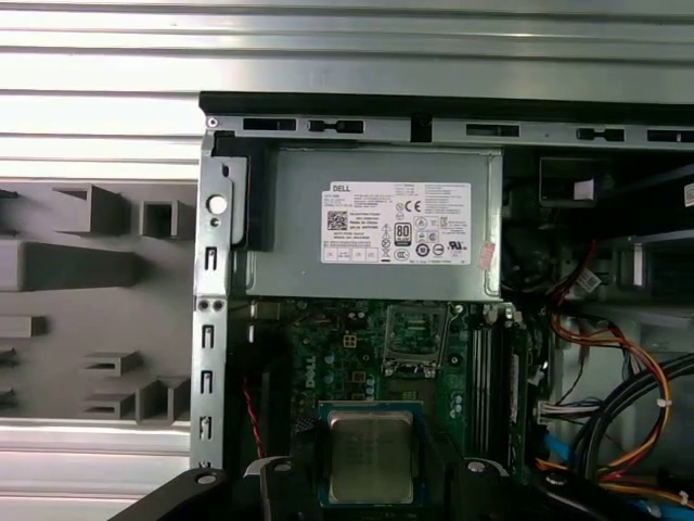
Please compare the cpu at (371,457) and the power supply at (380,217) and say which is nearer to the camera. Answer in a sentence.
Answer:
The cpu is closer.
depth from camera for point (525,391)
Tell me briefly.
Answer:
About 12.8 inches from the camera.
How far from the camera would you say point (471,91) is? Answer in a sentence.
Answer:
The camera is 15.2 inches from point (471,91).
I'd like to know which is nearer the camera: point (593,128) or point (495,384). Tell me briefly.
Answer:
Point (593,128).
quick q: point (233,329) under 5 inches from the cam? Return a boolean.
Answer:
false
